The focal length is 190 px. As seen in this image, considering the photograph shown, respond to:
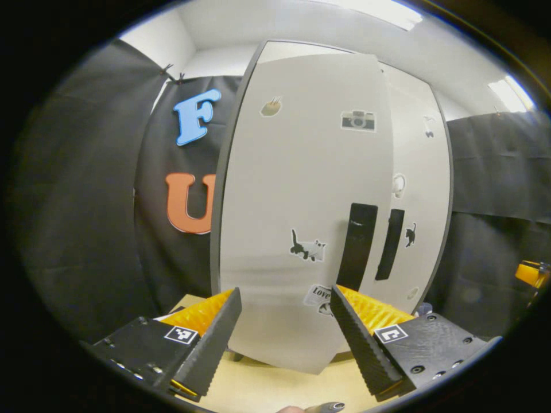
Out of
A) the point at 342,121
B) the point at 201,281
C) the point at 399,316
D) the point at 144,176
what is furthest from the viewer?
the point at 201,281

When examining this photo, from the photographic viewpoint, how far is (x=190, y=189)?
2.633 feet

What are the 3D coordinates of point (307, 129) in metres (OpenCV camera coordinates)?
(0.047, -0.134, 0.256)

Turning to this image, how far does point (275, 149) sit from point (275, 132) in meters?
0.03

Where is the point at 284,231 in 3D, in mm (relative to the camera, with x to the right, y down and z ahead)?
(14, 42, 270)

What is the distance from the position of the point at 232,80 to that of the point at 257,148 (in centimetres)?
87.9

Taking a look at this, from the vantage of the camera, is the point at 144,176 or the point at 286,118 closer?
the point at 286,118

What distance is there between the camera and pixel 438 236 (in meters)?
0.28

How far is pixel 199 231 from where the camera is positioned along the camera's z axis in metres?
0.82

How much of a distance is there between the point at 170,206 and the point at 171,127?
45.4cm

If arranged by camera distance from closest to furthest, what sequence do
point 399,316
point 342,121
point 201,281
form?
point 399,316 → point 342,121 → point 201,281

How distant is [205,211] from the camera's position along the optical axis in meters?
0.83

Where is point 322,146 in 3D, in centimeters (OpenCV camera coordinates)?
(6.9, -10.3, 25.5)

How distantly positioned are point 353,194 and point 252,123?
20.3 cm

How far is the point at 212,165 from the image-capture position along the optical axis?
0.81 metres

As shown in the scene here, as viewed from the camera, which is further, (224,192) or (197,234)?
(197,234)

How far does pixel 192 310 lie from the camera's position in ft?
0.31

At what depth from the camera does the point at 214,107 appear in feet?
2.55

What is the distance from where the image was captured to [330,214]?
0.26 metres

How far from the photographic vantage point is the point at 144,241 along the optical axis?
74.9 cm

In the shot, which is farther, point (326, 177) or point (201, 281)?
point (201, 281)

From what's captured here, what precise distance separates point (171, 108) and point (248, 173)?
0.87 meters

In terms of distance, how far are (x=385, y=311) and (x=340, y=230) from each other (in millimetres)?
182
